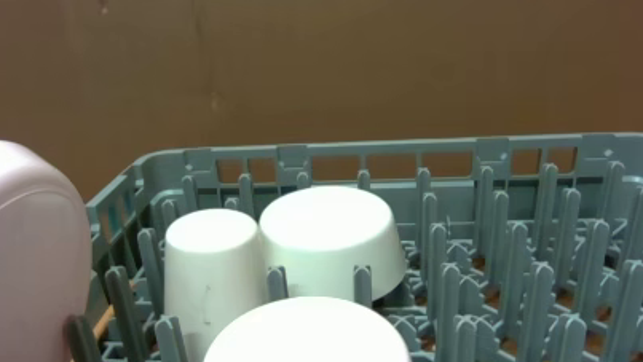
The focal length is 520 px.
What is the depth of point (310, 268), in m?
0.343
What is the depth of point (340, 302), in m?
0.272
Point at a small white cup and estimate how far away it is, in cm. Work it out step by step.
Location: (214, 267)
Edge pixels: (165, 289), (267, 289)
Apparent size = 267 - 165 = 102 px
True size ~ 6.1 cm
Depth = focal length * true size / apparent size = 520 * 6.1 / 102 = 31.1 cm
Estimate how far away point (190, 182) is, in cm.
51.7
